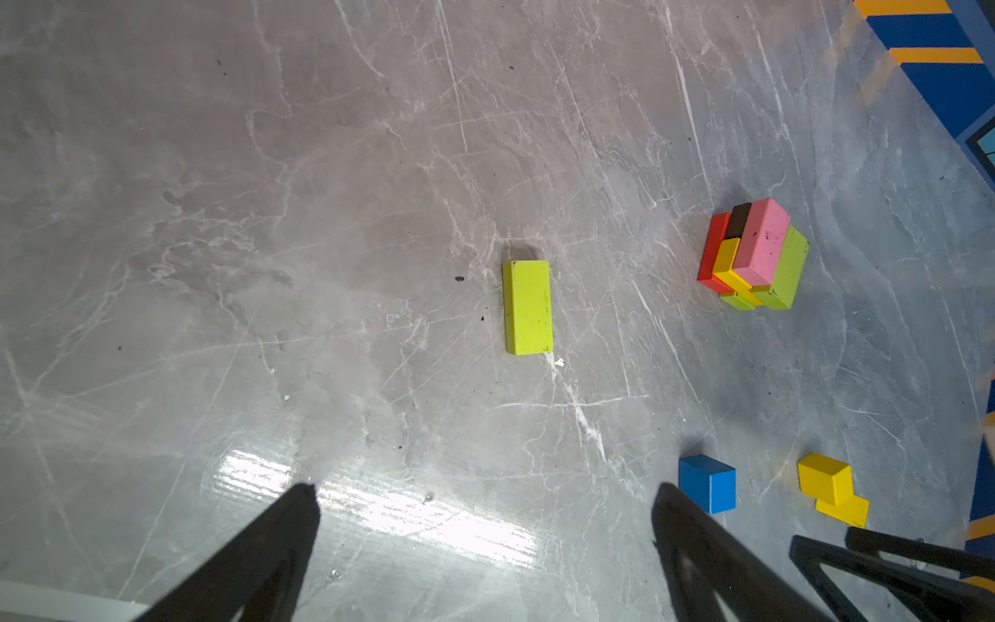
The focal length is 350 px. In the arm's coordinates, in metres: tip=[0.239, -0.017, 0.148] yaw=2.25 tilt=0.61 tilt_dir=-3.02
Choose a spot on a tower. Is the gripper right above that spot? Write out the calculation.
Tower: pixel (753, 253)
Going straight down, the gripper lands at: (406, 399)
Error right in the image ~ 0.261 m
Error up in the image ~ 0.095 m
Image right, in the arm's axes = (cos(yaw), sin(yaw)) = (cos(2.25), sin(2.25)) = (-0.628, 0.778)
Image up, in the arm's axes = (-sin(yaw), cos(yaw)) = (-0.778, -0.628)
Move = error right * image right + error up * image up = 0.261 * (-0.628, 0.778) + 0.095 * (-0.778, -0.628) = (-0.238, 0.143) m
New position = tip + move = (0.239, -0.017) + (-0.238, 0.143) = (0.001, 0.126) m
Distance to move = sqrt((-0.238)**2 + 0.143**2) = 0.278 m
Lined up (within 0.02 m)? 0.278 >= 0.02, so no
